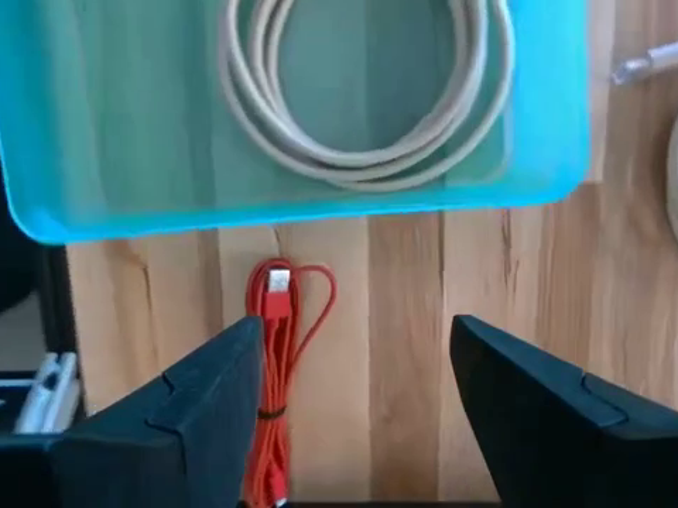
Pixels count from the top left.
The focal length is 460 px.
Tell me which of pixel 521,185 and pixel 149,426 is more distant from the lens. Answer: Pixel 521,185
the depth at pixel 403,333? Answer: 27.9 cm
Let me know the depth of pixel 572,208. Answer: 26.8 cm
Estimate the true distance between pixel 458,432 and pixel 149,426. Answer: 26.9 cm
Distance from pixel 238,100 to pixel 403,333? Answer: 16.6 cm
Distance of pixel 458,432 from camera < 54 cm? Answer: Yes
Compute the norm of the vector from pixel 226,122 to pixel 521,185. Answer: 17.1 cm
